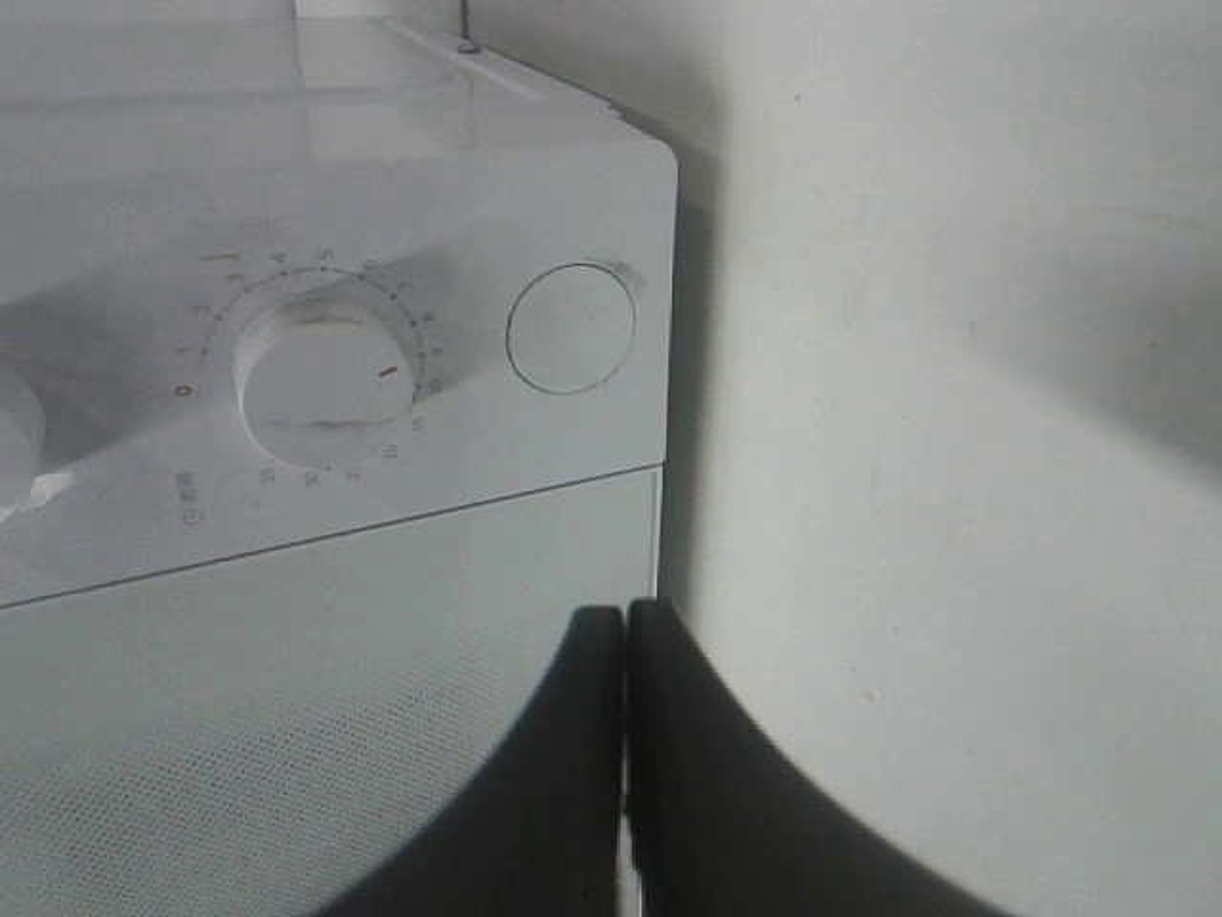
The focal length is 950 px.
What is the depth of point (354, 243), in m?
0.211
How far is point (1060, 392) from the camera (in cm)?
15.4
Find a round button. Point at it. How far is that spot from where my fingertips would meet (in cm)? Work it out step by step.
Where the fingertips would meet: pixel (612, 671), depth ≈ 12.0 cm
Round button: pixel (569, 325), depth ≈ 24.1 cm
Ahead = object depth − fingertip depth = 24.1 − 12.0 = 12.1 cm
Right of the fingertips ≈ -1.1 cm
Down from the fingertips ≈ -5.6 cm
Straight-line distance = √(ahead² + right² + down²) = √(12.1² + (-1.1)² + (-5.6)²) = 13.4 cm
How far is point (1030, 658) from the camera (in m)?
0.169
